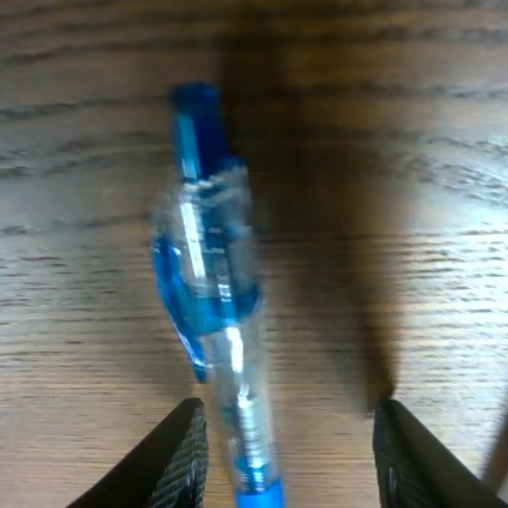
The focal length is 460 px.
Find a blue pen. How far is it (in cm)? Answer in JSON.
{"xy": [203, 246], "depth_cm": 6.9}
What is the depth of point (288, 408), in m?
0.10
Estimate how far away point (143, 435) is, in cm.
11.2
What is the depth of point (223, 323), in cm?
7.8
